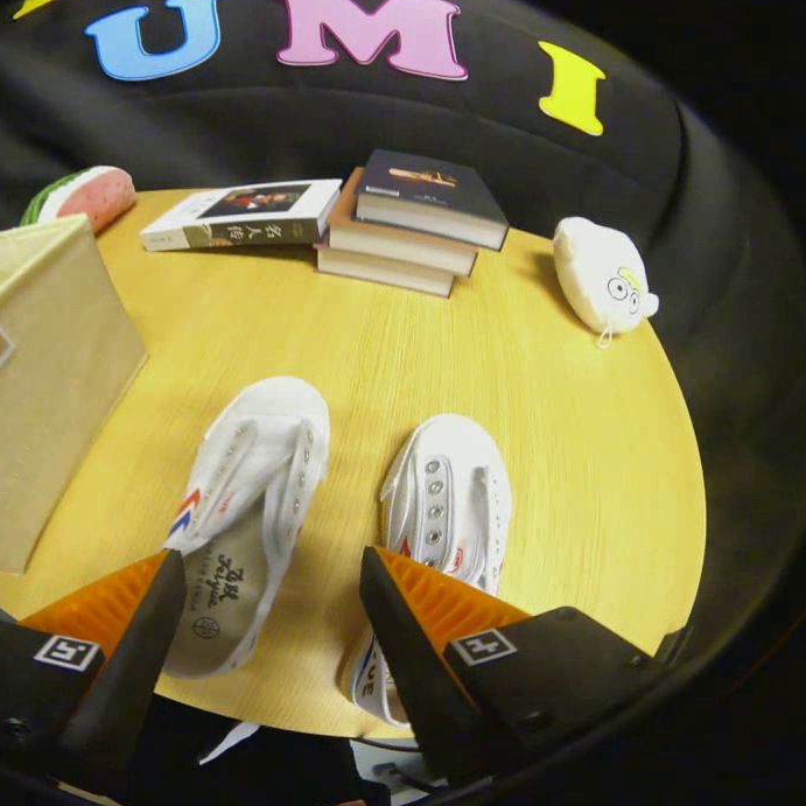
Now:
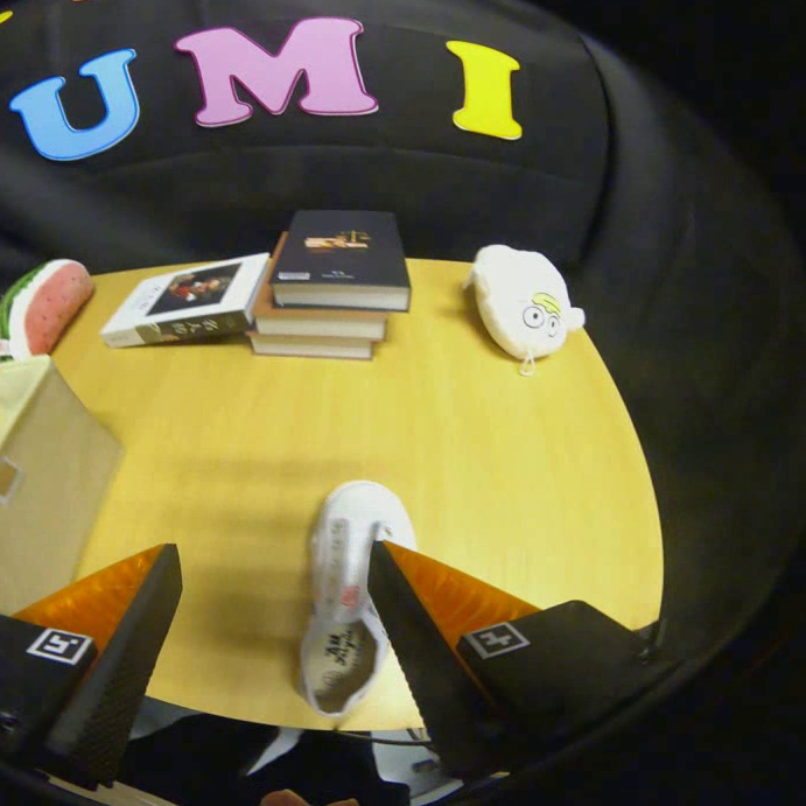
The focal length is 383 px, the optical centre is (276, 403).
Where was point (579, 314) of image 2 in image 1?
[653, 300]
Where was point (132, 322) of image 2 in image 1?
[179, 223]
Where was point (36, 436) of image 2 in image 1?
[46, 304]
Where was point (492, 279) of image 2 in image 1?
[579, 244]
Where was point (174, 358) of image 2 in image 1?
[222, 266]
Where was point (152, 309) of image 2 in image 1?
[204, 214]
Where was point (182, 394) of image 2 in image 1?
[227, 305]
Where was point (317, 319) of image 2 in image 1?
[400, 240]
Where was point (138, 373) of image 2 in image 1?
[176, 278]
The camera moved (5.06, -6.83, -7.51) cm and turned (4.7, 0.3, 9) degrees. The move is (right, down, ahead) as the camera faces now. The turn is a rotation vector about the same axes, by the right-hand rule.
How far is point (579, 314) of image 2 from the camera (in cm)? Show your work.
In image 1: (653, 300)
Lens distortion: too large to triangulate
Depth ≈ 38.8 cm
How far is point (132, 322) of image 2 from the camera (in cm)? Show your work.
In image 1: (179, 223)
Lens distortion: too large to triangulate
Depth ≈ 54.6 cm
